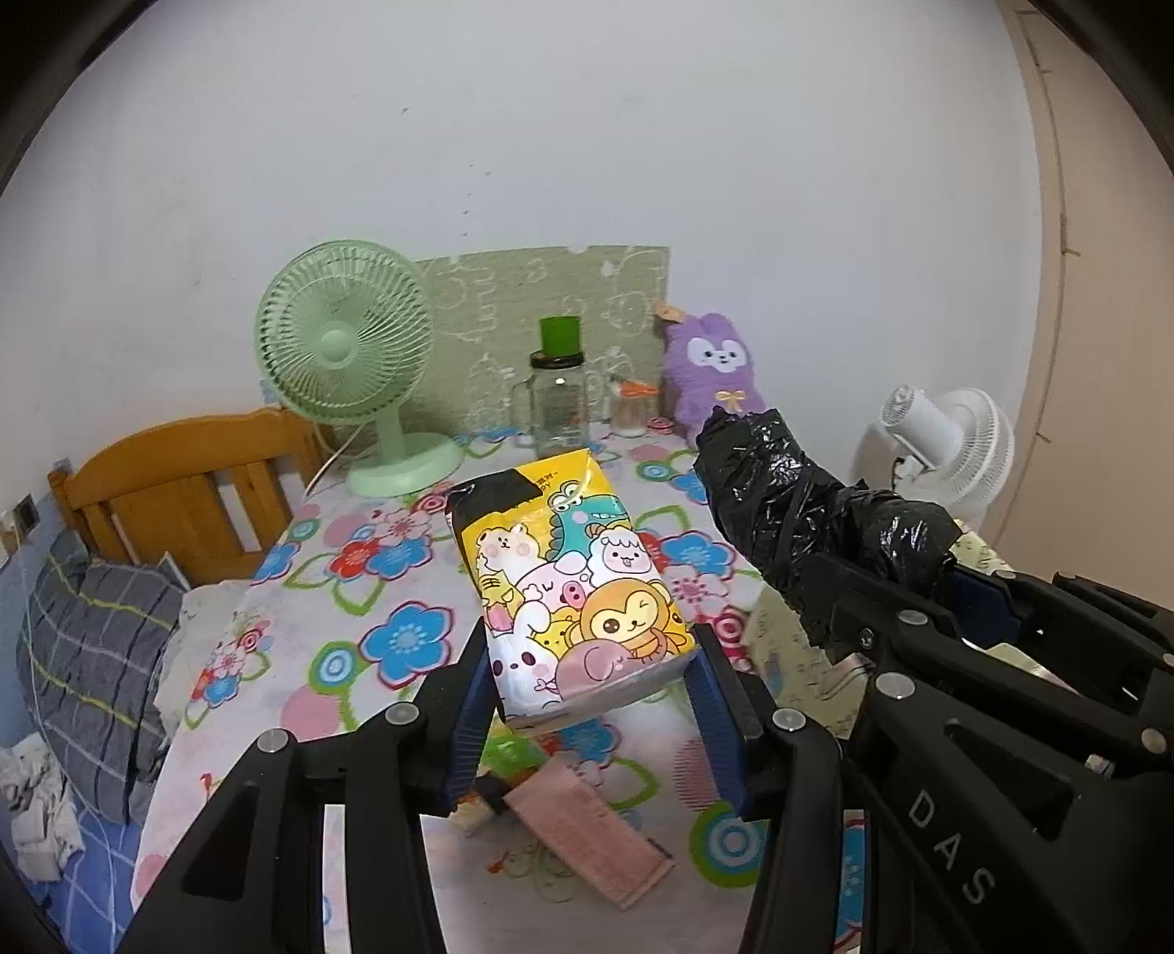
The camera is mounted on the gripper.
Question: Reading the photo row by row from the bottom, which of the yellow tissue pack near column 569, row 580 or the pink pouch near column 588, row 837 would you reach first?
Answer: the pink pouch

Question: Suppose the image is rotated 180 degrees. Which of the pink pouch near column 588, row 837 or the yellow tissue pack near column 569, row 580 would end up nearer the bottom edge?
Answer: the yellow tissue pack

